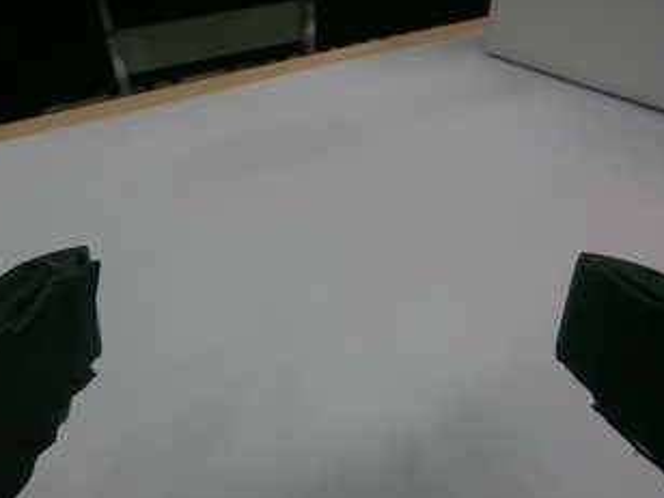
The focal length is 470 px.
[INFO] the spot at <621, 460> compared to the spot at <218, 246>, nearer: the spot at <621, 460>
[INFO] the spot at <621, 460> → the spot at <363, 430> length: 9.4 centimeters
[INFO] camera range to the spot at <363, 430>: 18.5 centimeters
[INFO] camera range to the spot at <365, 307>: 23.6 centimeters
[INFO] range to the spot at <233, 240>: 27.4 centimeters
